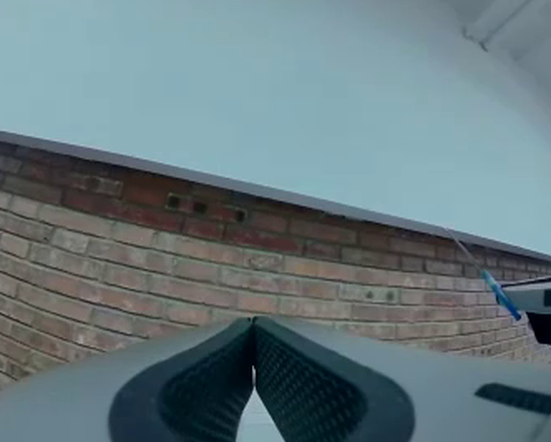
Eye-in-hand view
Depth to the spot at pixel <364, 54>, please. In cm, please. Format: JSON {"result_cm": 82.2}
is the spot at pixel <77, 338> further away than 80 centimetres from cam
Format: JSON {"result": false}
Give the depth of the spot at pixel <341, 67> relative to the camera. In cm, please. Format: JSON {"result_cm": 76.9}
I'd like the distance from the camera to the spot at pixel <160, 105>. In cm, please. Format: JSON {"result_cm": 56.0}
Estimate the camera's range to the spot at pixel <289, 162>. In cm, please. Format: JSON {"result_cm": 64.0}
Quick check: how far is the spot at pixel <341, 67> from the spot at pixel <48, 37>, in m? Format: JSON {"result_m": 0.986}
